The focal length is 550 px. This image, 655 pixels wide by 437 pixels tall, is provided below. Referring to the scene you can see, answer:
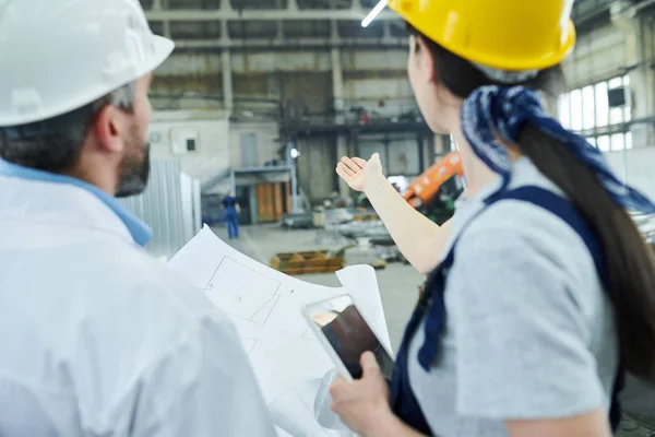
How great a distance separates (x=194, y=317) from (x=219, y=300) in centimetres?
70

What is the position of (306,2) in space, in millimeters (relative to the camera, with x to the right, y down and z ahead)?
(-683, -6922, 17531)

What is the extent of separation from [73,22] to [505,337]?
0.83 metres

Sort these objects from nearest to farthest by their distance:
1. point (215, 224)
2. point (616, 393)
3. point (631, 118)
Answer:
point (616, 393) → point (631, 118) → point (215, 224)

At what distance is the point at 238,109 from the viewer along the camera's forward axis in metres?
18.5

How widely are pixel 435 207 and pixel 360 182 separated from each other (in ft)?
29.3

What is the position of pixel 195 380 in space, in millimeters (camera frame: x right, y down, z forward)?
(-187, 230, 774)

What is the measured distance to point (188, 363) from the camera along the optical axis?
2.53 feet

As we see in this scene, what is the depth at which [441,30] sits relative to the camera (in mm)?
894

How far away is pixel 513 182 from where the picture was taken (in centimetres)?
77

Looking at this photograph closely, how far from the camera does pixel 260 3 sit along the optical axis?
1712 cm

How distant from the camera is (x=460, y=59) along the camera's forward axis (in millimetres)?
893

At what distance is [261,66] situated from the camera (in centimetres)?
1852

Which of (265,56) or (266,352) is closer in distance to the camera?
(266,352)

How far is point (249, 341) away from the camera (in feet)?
4.81

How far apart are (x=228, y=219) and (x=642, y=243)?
13.5 m

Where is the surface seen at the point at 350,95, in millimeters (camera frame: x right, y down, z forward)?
(831, -4347, 19328)

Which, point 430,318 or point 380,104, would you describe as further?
point 380,104

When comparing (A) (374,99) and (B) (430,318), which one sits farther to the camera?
(A) (374,99)

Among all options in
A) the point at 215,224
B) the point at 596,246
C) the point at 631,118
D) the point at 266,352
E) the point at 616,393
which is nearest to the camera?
the point at 596,246

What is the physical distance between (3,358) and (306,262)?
8021mm

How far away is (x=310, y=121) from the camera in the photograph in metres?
18.6

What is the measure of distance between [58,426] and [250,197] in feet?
57.6
